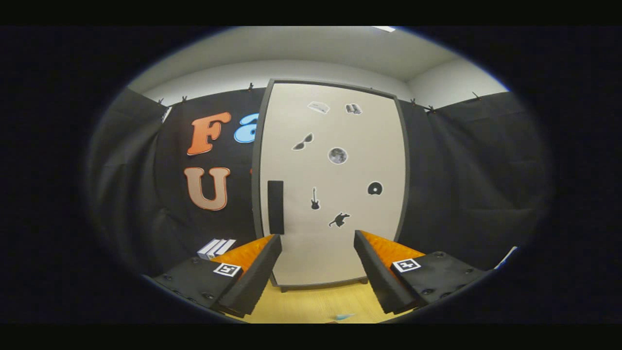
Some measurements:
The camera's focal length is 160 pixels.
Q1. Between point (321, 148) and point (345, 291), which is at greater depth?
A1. point (345, 291)

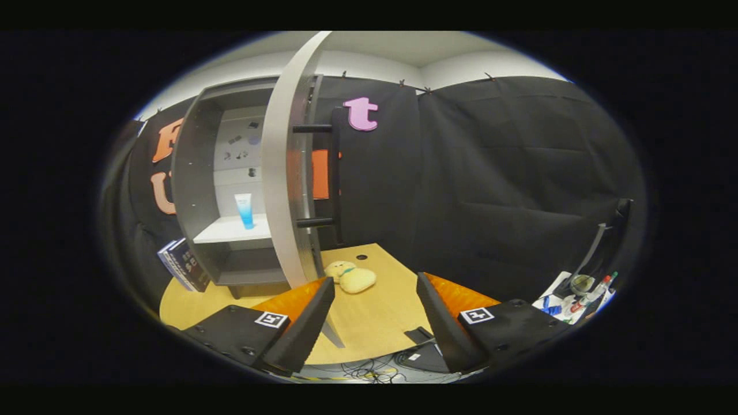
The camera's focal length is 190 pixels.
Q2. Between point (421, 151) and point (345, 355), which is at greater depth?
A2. point (421, 151)

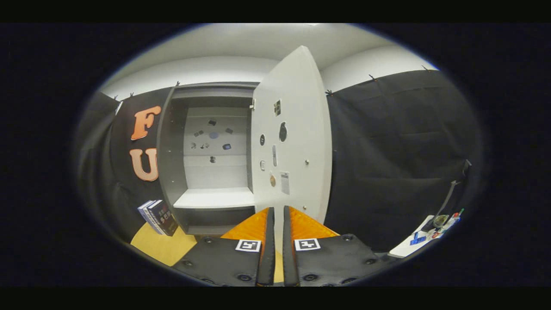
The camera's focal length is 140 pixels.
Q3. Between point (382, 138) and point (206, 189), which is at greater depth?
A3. point (382, 138)

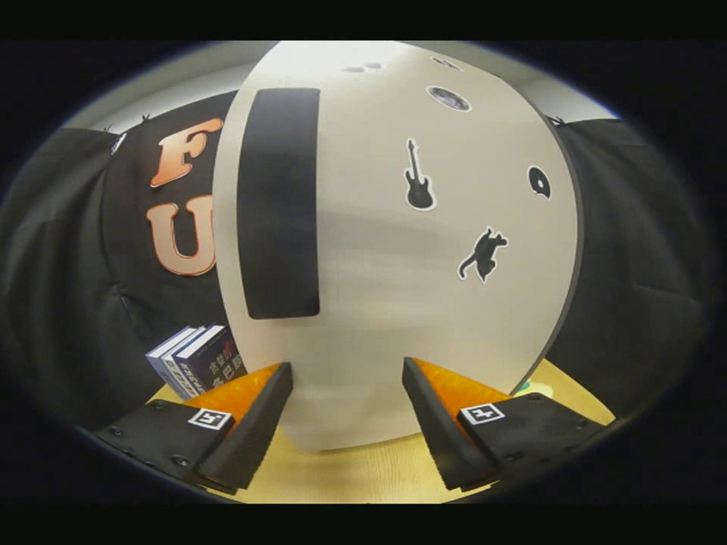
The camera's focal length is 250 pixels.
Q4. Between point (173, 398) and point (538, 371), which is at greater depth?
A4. point (538, 371)

